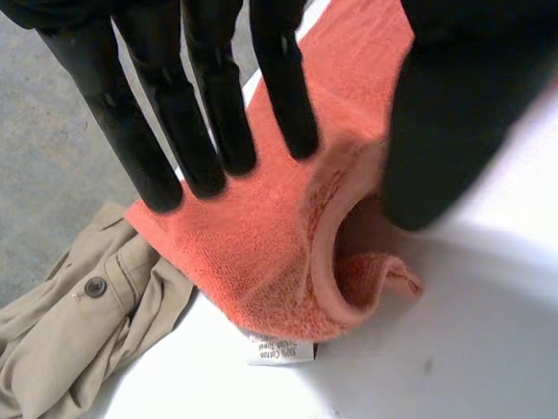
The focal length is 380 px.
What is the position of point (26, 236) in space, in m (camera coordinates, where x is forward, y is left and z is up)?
(0.583, 0.400, -0.044)

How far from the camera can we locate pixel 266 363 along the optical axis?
0.184m

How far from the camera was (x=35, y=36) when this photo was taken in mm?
547

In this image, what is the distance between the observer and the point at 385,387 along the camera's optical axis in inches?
5.32

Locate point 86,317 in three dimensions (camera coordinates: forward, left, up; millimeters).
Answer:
(269, 140, -79)

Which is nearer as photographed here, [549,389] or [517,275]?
[549,389]

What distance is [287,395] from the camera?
16.4 cm

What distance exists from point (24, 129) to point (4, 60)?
98 mm

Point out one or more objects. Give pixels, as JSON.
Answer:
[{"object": "orange towel", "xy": [252, 264]}]

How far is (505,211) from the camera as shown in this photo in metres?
0.145

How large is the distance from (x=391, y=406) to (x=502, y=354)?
0.041 meters

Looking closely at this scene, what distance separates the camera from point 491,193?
0.502 feet

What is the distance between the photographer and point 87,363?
0.263m

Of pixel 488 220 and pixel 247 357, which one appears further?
pixel 247 357

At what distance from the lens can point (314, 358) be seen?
0.166m

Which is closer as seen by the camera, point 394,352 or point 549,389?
point 549,389

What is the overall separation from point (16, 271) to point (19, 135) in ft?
0.701
